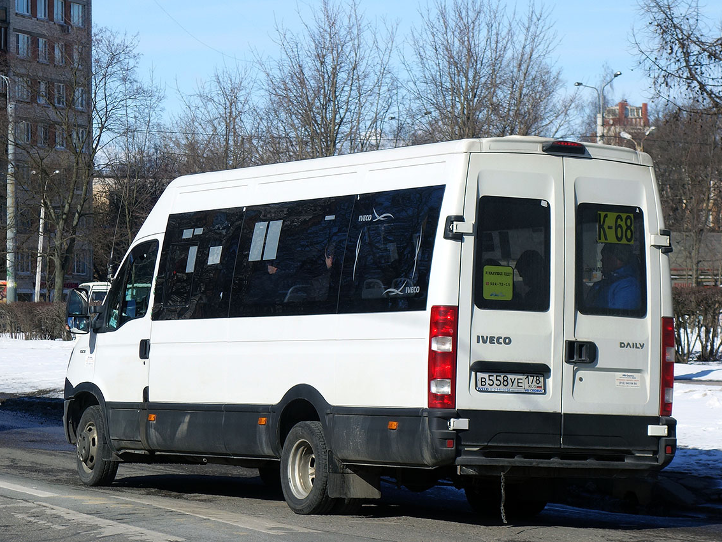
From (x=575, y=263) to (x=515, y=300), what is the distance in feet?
1.83

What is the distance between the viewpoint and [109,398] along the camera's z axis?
33.2 feet

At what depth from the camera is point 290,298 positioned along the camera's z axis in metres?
8.44

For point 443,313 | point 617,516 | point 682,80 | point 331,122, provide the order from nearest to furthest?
point 443,313
point 617,516
point 682,80
point 331,122

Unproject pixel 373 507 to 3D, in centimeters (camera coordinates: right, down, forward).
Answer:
(10, 193, 899)

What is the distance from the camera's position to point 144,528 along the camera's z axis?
288 inches

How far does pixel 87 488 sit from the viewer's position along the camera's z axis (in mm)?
9865

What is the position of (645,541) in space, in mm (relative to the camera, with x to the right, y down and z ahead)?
(1891, 1796, 7320)

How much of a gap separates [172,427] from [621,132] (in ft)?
172

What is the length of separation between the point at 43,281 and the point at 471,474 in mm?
60303

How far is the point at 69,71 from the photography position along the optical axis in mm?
48421

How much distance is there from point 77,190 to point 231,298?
45.2m

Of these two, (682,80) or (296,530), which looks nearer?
(296,530)

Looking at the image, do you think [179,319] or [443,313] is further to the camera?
[179,319]

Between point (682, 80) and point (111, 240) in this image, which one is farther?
point (111, 240)

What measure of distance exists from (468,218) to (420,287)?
1.84ft

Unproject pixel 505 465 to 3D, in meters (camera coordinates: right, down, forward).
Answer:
(0.95, 1.28, 7.25)

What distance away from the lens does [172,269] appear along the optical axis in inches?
384

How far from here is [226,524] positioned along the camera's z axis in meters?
7.62

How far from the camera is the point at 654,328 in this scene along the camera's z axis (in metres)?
7.83

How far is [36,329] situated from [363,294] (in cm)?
2973

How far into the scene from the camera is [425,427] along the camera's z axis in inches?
280

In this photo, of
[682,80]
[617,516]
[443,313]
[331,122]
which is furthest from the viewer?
[331,122]
